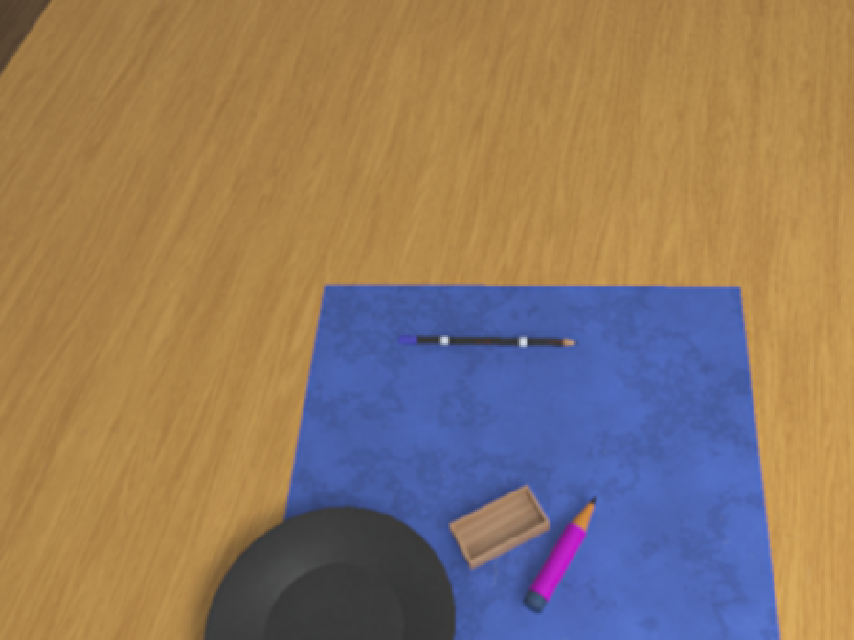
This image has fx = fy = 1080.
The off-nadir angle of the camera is 35 degrees.
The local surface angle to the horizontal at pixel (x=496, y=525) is 0 degrees.
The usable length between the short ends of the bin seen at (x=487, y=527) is 6.1 cm.
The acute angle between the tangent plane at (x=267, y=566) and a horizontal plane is 21 degrees.
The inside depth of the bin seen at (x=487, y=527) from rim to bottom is 1.0 cm.
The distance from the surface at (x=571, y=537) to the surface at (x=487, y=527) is 6.5 cm.
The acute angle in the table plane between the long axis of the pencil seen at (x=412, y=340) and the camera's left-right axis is 5 degrees.
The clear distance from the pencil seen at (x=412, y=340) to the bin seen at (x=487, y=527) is 12.8 cm.
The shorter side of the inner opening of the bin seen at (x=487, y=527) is 3.0 cm.
